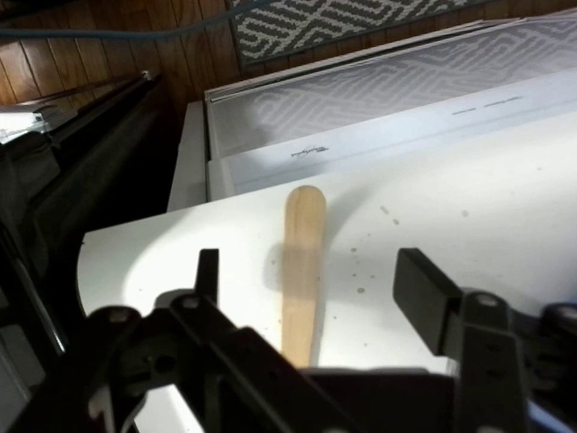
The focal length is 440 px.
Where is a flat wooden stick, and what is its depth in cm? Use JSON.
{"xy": [302, 264], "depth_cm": 18.9}
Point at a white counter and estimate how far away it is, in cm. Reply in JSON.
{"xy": [477, 216], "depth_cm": 18.5}
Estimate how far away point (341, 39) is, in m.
1.002
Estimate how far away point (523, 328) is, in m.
0.115
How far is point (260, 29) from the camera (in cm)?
99.5
